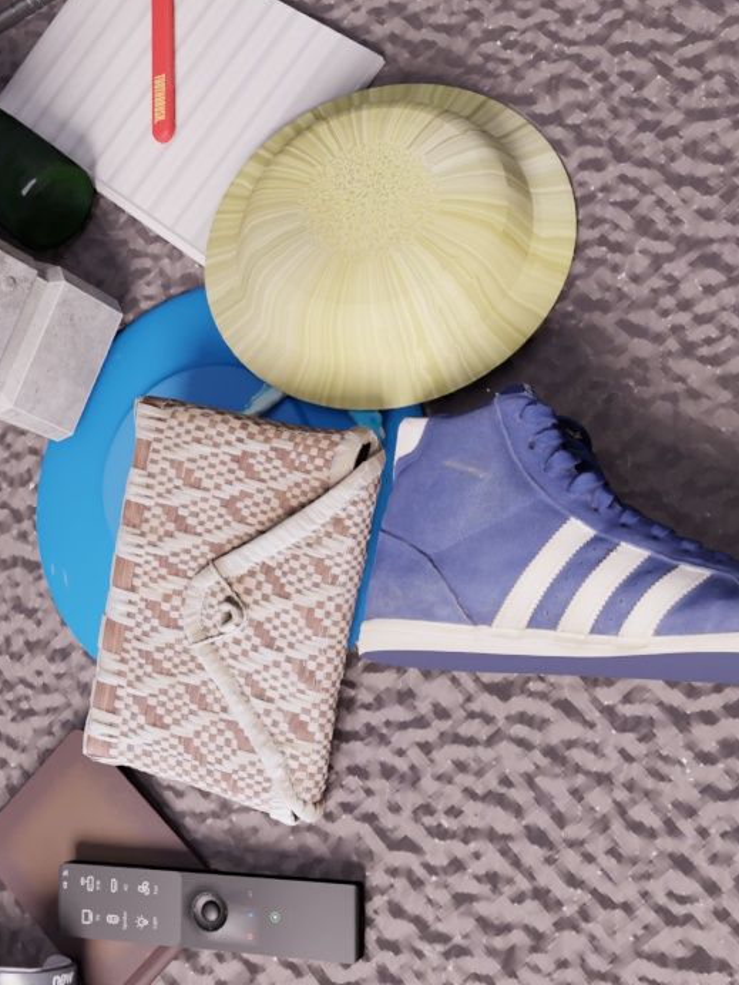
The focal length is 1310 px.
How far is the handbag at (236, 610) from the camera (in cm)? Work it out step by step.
Opposite edges: (266, 420), (204, 791)
True size ≈ 17.5 cm
Apparent size = √((266 - 204)² + (791 - 420)²) = 376 px
Depth = focal length · true size / apparent size = 1310 · 17.5 / 376 = 61.0 cm
